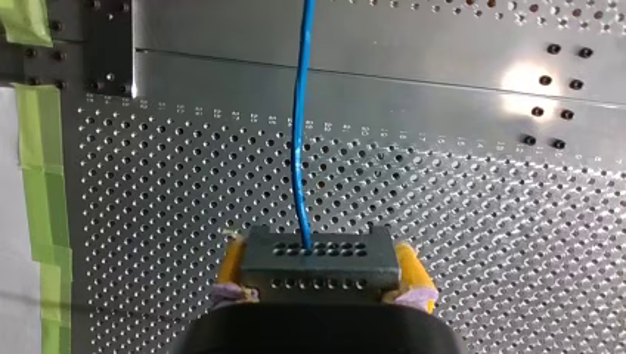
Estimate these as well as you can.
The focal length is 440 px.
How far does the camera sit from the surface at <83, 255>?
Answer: roughly 21.3 inches
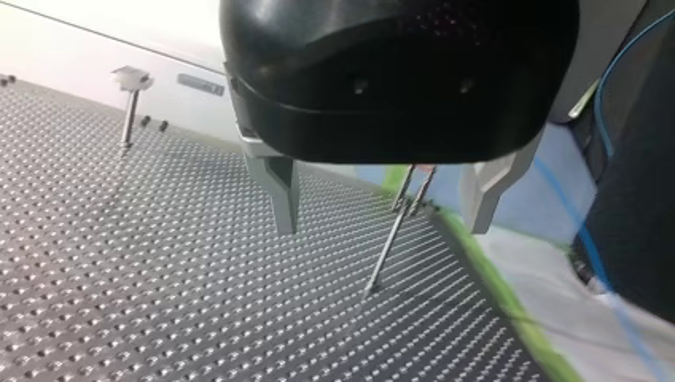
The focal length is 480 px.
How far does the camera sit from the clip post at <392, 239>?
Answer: roughly 21.9 inches
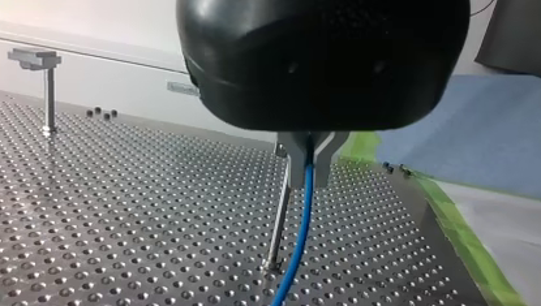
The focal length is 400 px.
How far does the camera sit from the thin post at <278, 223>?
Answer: roughly 13.2 inches
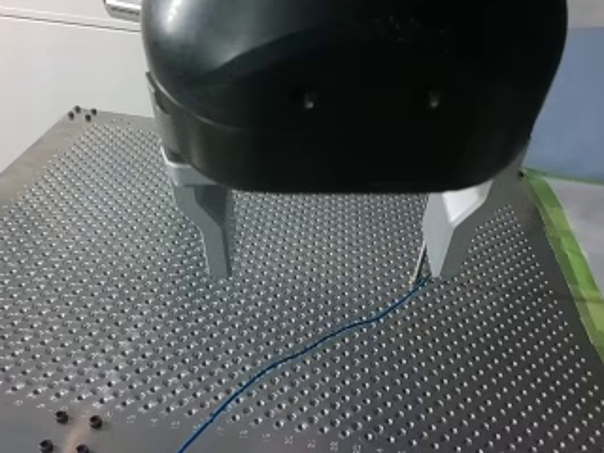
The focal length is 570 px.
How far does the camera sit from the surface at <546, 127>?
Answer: roughly 49.0 inches
